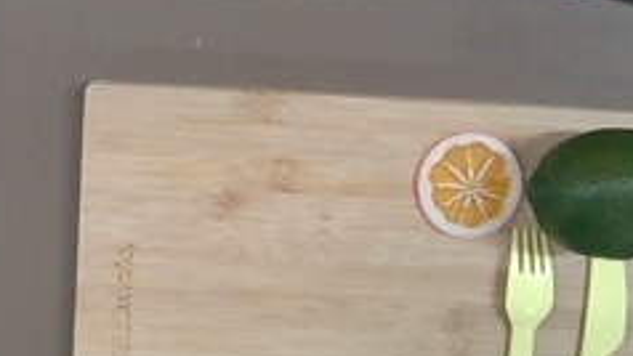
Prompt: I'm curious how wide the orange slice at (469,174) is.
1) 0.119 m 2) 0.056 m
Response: 2

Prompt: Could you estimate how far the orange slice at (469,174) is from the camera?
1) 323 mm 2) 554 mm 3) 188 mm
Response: 2

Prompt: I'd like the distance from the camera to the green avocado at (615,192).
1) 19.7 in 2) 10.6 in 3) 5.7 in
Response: 1

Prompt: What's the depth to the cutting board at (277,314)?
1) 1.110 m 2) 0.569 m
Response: 2

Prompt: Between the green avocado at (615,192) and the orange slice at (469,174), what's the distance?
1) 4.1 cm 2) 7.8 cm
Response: 2

